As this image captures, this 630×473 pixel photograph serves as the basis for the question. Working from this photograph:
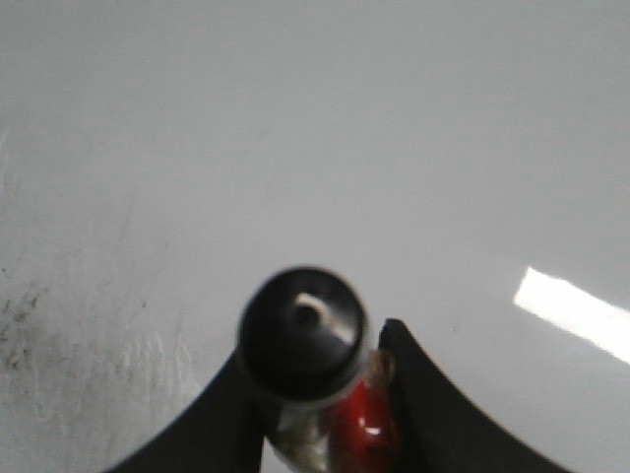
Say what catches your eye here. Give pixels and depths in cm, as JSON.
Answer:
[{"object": "marker", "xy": [305, 331], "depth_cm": 10.6}]

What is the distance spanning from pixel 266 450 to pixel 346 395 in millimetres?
19

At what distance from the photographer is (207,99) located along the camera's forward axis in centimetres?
33.5

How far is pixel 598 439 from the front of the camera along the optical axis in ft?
0.575

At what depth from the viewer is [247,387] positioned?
0.277ft

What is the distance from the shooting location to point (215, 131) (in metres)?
0.316

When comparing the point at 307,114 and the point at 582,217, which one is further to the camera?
the point at 307,114

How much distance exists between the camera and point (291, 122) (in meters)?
0.302

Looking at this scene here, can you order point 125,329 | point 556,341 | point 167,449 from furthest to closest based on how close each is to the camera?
point 125,329 → point 556,341 → point 167,449

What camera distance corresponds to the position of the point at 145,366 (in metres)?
0.241

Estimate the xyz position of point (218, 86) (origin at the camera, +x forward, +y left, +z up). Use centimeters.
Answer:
(33.9, 7.1, 9.8)

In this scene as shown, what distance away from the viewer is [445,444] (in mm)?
65

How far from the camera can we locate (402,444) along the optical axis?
6.8 centimetres

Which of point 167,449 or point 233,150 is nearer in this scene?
point 167,449

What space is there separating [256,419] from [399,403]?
0.023 metres

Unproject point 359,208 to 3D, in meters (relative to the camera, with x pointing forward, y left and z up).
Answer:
(0.255, -0.022, 0.009)

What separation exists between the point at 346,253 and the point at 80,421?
0.153 metres

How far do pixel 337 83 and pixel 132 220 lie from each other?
154 millimetres
